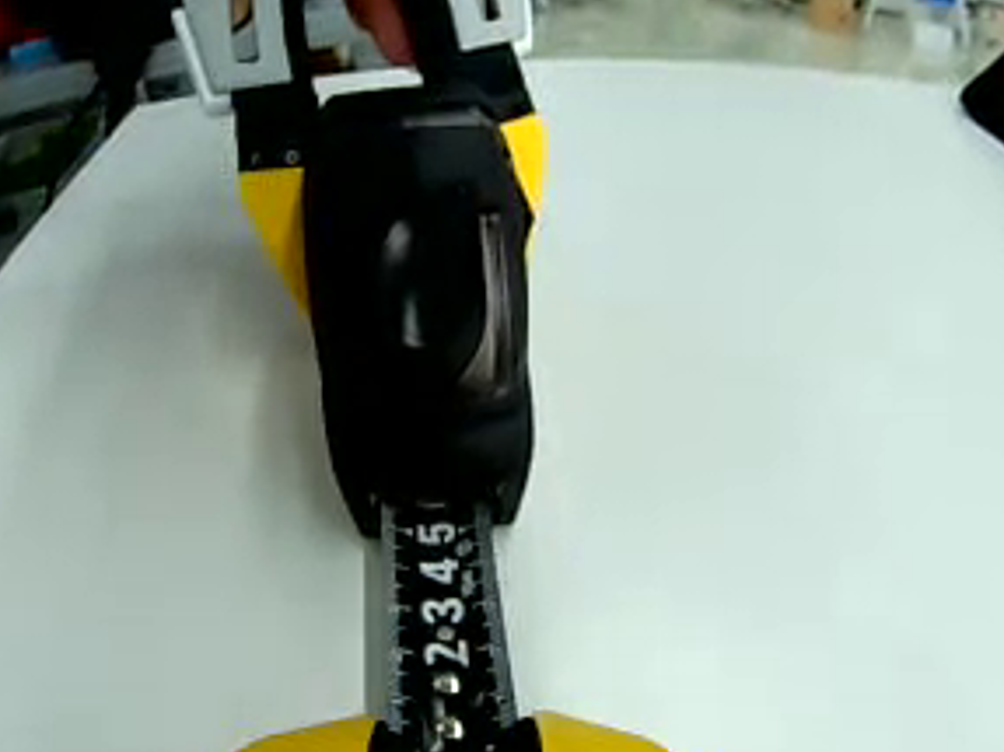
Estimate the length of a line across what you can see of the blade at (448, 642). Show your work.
Real size ≈ 2.1 cm
Edges: (391, 644), (503, 642)
Size in pixels = √((503 − 391)² + (644 − 642)²) = 112 px
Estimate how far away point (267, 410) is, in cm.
21.9
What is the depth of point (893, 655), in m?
0.137
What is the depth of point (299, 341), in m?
0.249
